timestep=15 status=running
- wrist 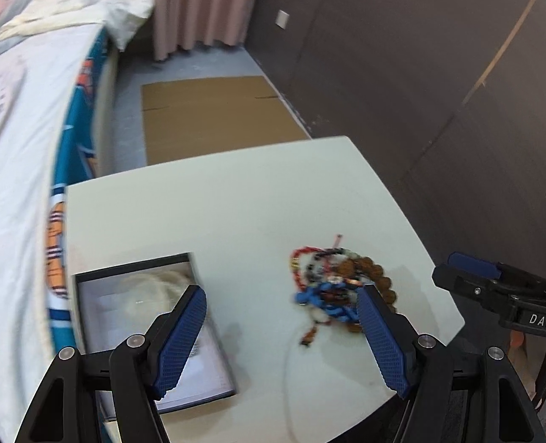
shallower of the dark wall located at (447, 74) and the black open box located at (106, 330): the black open box
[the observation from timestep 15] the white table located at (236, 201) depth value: 30.6 cm
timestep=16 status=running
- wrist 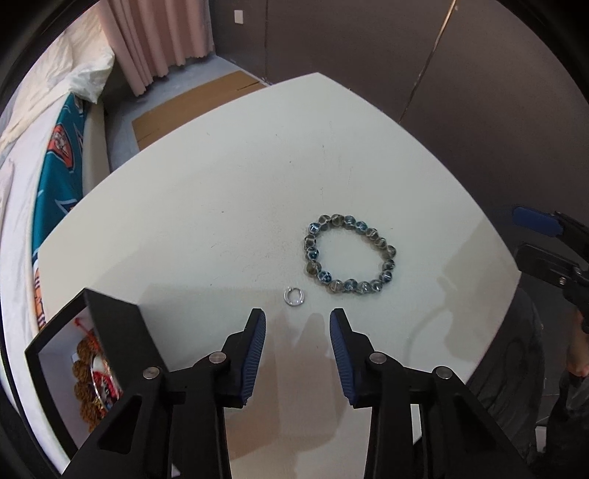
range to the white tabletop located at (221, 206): 16.6 cm
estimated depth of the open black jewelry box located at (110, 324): 9.0 cm
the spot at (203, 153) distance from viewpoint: 18.3 cm
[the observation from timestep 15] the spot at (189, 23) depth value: 110.7 cm
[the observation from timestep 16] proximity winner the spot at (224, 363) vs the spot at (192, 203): the spot at (224, 363)
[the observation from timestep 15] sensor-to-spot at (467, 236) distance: 56.7 cm
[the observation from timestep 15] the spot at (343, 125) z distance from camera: 92.3 cm
